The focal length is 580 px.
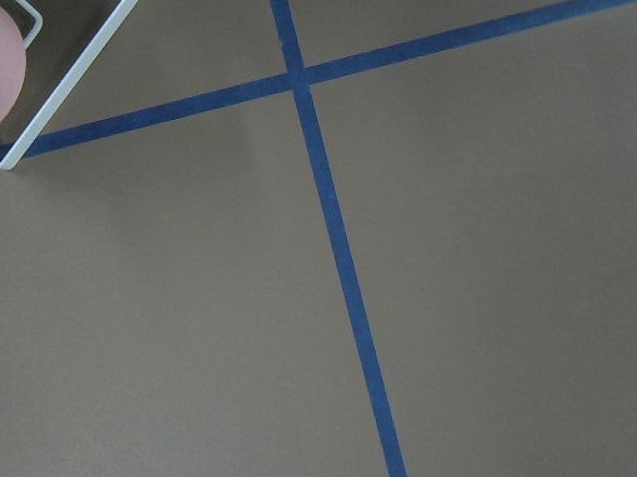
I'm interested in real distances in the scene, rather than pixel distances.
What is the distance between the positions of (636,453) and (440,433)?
115 millimetres

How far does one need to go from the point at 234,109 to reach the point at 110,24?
0.08 metres

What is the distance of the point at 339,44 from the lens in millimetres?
320

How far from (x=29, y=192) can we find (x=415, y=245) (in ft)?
0.71

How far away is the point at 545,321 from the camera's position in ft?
1.10

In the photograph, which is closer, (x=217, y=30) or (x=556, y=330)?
(x=217, y=30)

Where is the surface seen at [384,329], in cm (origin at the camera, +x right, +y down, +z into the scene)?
(3.7, 5.2, 33.3)

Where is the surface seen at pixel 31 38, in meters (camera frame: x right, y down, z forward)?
(-0.156, -0.109, 0.309)

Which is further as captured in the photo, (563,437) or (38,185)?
(563,437)

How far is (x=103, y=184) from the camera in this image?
32.0 centimetres

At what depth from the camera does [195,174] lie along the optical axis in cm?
32.2

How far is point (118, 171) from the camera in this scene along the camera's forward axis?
320mm

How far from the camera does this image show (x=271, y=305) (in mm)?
329

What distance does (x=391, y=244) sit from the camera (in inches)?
12.99

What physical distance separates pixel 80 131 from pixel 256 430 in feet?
0.64

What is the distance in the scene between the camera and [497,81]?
12.82 inches

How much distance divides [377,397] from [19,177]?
0.775ft

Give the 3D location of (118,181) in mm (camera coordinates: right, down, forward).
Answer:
(-112, -32, 321)

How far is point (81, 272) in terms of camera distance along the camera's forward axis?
0.32 meters

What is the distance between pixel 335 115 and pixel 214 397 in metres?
0.17
